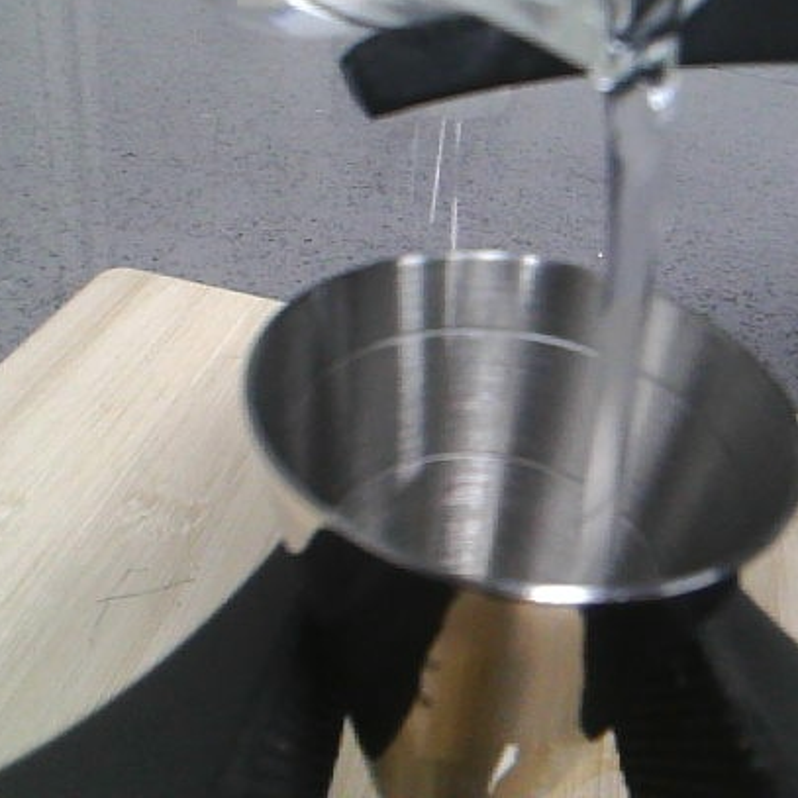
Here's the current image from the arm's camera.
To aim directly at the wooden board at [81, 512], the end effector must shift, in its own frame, down.
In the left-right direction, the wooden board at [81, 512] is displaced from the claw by 9.7 cm to the left.
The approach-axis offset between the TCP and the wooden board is 10.5 cm.
